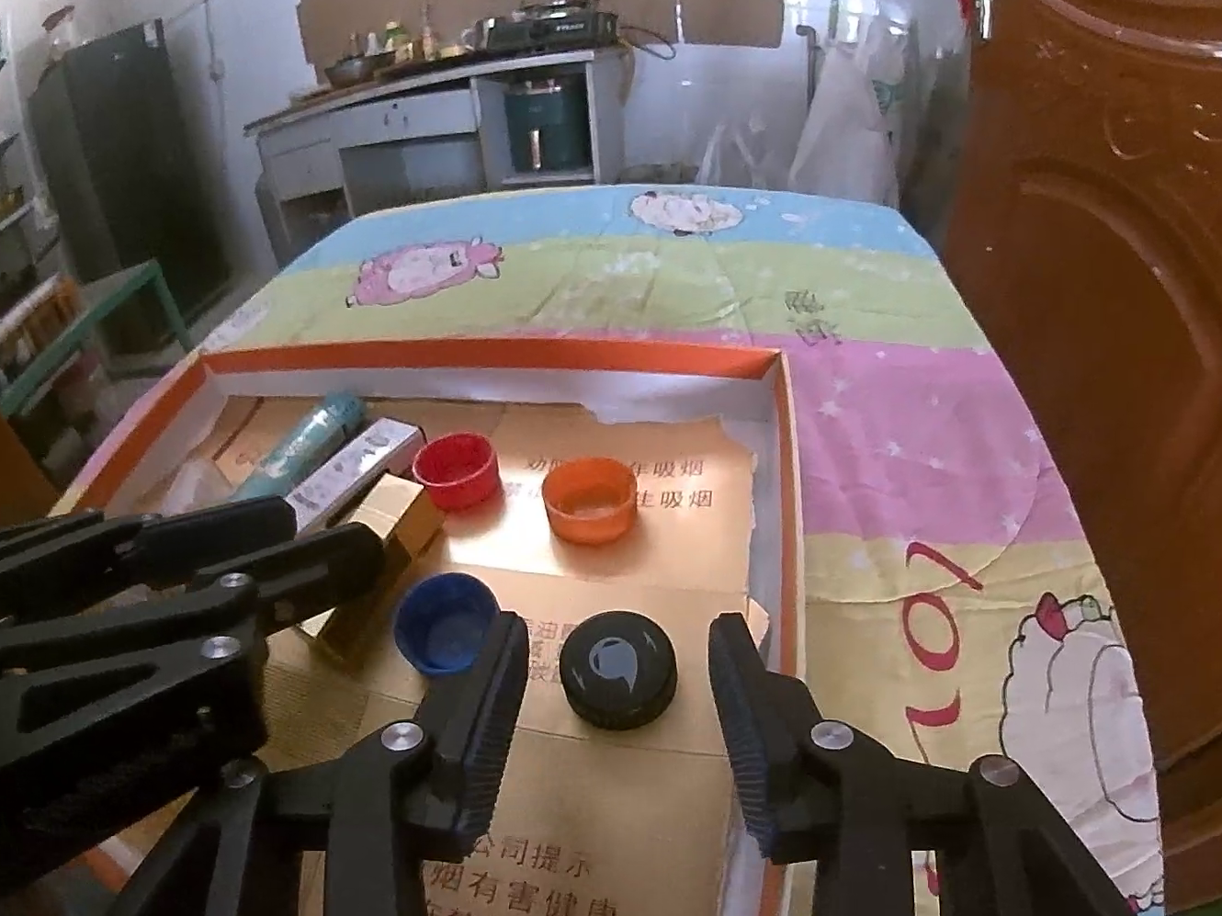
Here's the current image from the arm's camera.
The physical width of the black round cap at 620,674 comes out to 29 millimetres.
